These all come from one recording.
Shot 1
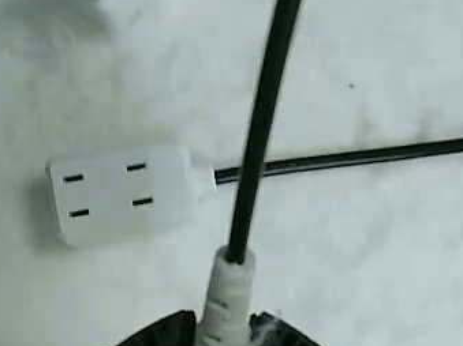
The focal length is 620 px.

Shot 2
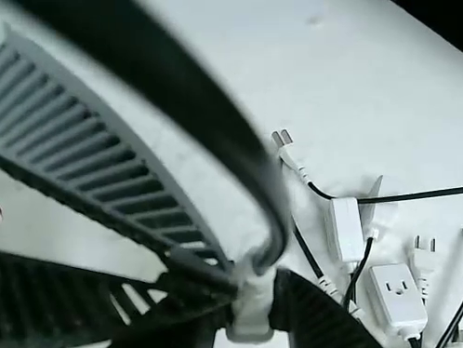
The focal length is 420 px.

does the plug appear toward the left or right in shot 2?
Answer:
Right.
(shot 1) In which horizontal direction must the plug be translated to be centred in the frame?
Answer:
Right.
